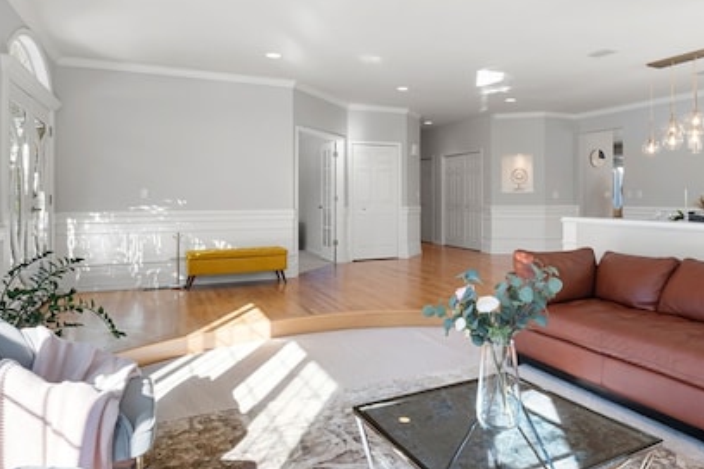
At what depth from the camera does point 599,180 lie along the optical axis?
9.15 metres

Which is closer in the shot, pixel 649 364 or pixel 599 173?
pixel 649 364

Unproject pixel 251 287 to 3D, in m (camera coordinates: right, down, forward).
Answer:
(-1.14, 0.59, 6.34)

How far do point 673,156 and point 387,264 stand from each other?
4.58m

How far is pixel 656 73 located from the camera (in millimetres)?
5946

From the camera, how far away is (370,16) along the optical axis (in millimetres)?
4298

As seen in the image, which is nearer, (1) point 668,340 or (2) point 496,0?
(1) point 668,340

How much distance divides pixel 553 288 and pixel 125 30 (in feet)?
15.1

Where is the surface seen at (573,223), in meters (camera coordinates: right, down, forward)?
(1.98, -0.10, 4.53)

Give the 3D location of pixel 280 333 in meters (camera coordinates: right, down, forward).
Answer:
(-0.59, 0.83, 4.64)

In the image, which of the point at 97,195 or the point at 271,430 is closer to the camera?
the point at 271,430

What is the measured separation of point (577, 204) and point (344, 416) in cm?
753

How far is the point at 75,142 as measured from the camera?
611cm

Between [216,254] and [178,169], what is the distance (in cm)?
115

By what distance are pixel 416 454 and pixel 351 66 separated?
4.97m

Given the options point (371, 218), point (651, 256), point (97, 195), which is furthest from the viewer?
point (371, 218)

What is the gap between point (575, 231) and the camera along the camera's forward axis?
453 centimetres

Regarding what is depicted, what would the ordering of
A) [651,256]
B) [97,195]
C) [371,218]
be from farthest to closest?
[371,218]
[97,195]
[651,256]

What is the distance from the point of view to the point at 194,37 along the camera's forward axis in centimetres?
506

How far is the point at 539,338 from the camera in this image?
3.43 meters

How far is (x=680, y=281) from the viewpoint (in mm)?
3153

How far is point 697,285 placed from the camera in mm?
3030

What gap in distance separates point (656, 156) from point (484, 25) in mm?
4731
